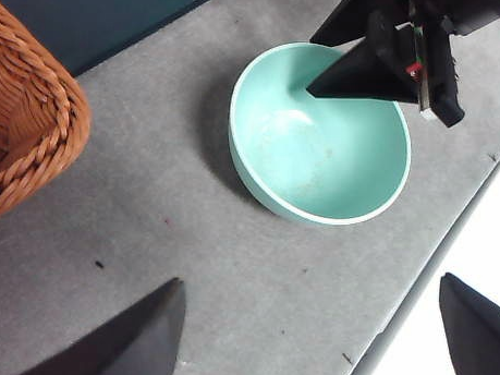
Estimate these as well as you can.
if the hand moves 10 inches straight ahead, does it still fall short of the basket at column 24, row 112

no

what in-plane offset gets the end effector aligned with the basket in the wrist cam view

left by 5.7 inches; up by 0.4 inches

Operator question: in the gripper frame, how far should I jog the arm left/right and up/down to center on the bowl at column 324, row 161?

right by 0.2 inches; down by 1.9 inches

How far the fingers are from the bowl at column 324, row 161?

roughly 9.2 inches

